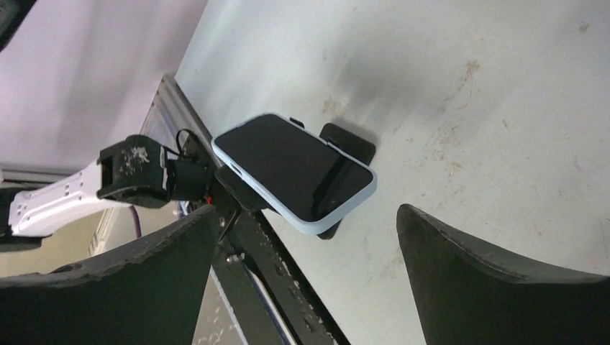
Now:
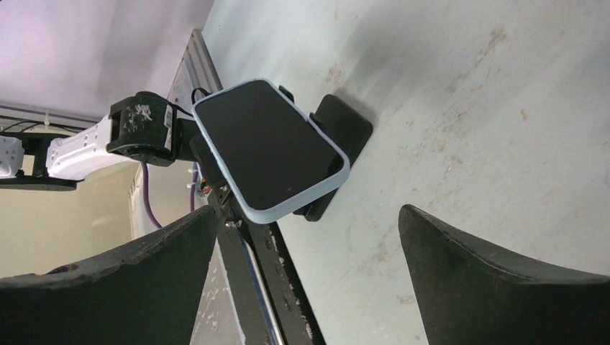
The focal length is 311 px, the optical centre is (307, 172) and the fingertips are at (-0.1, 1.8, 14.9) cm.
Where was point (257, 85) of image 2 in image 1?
[270, 118]
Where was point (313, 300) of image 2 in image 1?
[337, 314]
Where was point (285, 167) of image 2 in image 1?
[322, 184]
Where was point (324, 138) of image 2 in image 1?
[347, 157]
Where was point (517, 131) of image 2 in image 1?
[502, 136]
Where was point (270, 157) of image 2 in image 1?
[304, 177]
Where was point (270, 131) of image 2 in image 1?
[297, 156]
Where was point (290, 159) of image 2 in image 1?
[323, 177]
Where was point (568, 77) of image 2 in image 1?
[532, 93]
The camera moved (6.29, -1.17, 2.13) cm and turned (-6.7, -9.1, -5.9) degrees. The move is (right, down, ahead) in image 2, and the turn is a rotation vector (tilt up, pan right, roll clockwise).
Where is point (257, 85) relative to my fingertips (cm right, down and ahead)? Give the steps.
In image 1: (270, 118)
Lens distortion: small
Without the rotation = (270, 118) rotated by (6.7, 9.1, 5.9) degrees = (327, 79)
Shift in x = 327 − 257 = 70 px
Pixels from centre = 327 − 307 = 20 px
Depth = (focal length × move right − pixels from centre × move ahead) / shift = (311 × 6.29 − 20 × 2.13) / 70 = (1956.19 − 42.6) / 70 = 1913.59 / 70 = 27.3 cm
Right of the camera = (x − centre x) × depth / focal length = (257 − 307) × 27.3 / 311 = -4.4 cm
Down from the camera = (y − centre y) × depth / focal length = (85 − 172) × 27.3 / 311 = -7.6 cm
From the fingertips = (right, down, depth) − fingertips = (-4.4, -7.6, 27.3) − (-0.1, 1.8, 14.9) = (-4.3, -9.4, 12.4) cm
Between the fingers? no
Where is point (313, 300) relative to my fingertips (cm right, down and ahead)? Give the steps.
In image 1: (337, 314)
Lens distortion: small
Without the rotation = (337, 314) rotated by (6.7, 9.1, 5.9) degrees = (373, 280)
Shift in x = 373 − 313 = 60 px
Pixels from centre = 373 − 307 = 66 px
Depth = (focal length × move right − pixels from centre × move ahead) / shift = (311 × 6.29 − 66 × 2.13) / 60 = (1956.19 − 140.58) / 60 = 1815.61 / 60 = 30.3 cm
Right of the camera = (x − centre x) × depth / focal length = (313 − 307) × 30.3 / 311 = 0.6 cm
Down from the camera = (y − centre y) × depth / focal length = (300 − 172) × 30.3 / 311 = 12.5 cm
From the fingertips = (right, down, depth) − fingertips = (0.6, 12.5, 30.3) − (-0.1, 1.8, 14.9) = (0.7, 10.7, 15.4) cm
Between the fingers? no
